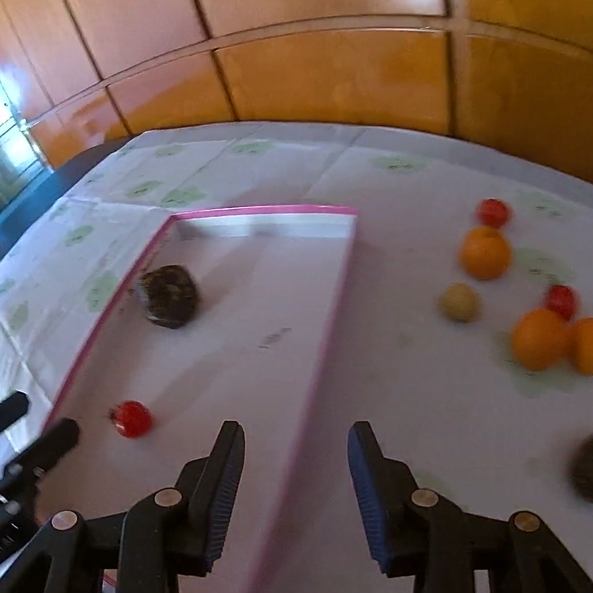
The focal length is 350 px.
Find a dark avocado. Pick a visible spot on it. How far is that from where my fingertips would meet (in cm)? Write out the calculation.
Where the fingertips would meet: pixel (299, 433), depth: about 12.9 cm
Dark avocado: pixel (170, 296), depth: about 25.0 cm
Forward = object depth - fingertip depth = 25.0 - 12.9 = 12.1 cm
Right of the fingertips: about -9.5 cm
Down from the fingertips: about -6.6 cm
Total distance = sqrt(forward^2 + right^2 + down^2) = sqrt(12.1^2 + (-9.5)^2 + (-6.6)^2) = 16.7 cm
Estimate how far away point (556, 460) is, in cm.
15.8
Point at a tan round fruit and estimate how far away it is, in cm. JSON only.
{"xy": [459, 302], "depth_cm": 21.6}
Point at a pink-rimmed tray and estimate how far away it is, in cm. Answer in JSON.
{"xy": [265, 347], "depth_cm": 23.8}
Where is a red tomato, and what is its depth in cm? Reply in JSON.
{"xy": [132, 418], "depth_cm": 20.5}
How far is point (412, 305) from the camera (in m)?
0.239
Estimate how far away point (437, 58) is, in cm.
29.6
